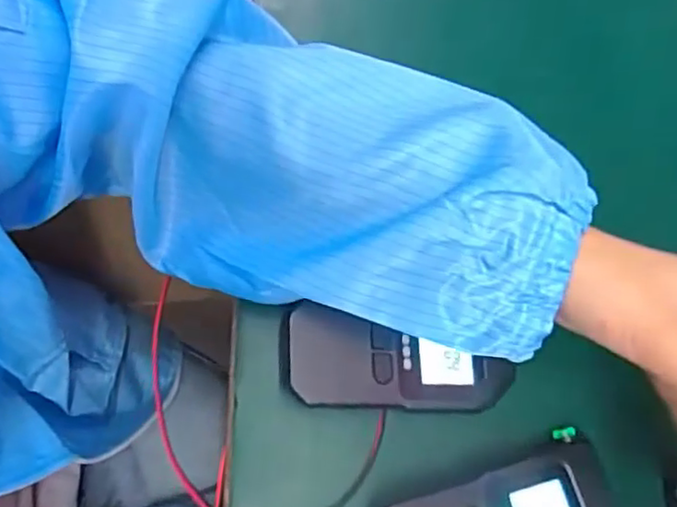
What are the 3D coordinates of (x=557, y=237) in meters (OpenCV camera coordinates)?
(0.090, -0.007, 0.279)

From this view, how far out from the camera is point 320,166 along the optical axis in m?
0.307

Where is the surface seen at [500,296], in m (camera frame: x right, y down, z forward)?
(0.069, 0.018, 0.288)

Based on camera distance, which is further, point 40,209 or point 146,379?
point 146,379

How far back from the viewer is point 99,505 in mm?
459

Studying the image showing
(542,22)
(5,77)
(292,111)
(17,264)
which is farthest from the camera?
(542,22)

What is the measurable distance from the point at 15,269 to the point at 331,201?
15.4 centimetres

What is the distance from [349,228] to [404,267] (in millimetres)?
39

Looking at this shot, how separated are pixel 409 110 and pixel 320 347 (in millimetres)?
124

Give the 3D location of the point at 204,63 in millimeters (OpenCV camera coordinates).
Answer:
(-68, -97, 310)

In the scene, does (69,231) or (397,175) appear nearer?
(397,175)

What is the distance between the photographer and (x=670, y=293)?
0.894ft

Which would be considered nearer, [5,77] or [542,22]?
[5,77]

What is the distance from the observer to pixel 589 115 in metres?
0.501

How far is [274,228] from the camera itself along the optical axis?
0.328 metres

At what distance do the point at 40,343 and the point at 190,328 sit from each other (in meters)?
0.275

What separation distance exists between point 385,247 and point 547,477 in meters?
0.136

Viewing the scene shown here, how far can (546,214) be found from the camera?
28.0cm

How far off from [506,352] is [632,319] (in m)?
0.054

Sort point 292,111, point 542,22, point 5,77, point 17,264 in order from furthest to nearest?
1. point 542,22
2. point 292,111
3. point 17,264
4. point 5,77

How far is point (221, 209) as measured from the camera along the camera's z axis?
1.098ft

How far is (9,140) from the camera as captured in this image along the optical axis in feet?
0.844

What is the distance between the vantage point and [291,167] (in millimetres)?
311
